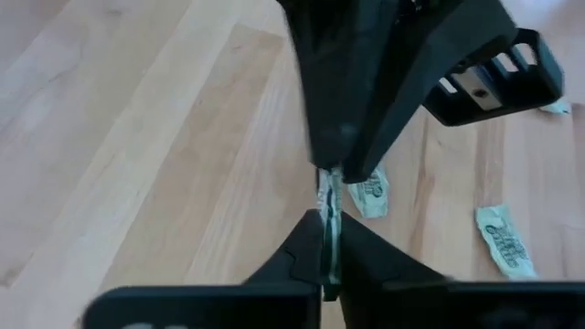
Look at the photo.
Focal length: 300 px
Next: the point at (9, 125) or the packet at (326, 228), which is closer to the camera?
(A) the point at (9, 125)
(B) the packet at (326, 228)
B
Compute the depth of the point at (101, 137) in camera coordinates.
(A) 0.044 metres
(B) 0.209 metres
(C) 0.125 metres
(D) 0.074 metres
B
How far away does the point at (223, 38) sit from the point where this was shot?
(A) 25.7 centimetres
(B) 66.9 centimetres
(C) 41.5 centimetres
A
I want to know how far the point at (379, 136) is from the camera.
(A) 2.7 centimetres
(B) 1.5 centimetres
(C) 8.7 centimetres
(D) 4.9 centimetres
C
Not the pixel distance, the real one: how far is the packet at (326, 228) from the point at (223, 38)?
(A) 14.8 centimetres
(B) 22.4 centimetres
B
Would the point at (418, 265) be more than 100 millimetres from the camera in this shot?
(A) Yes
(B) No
B
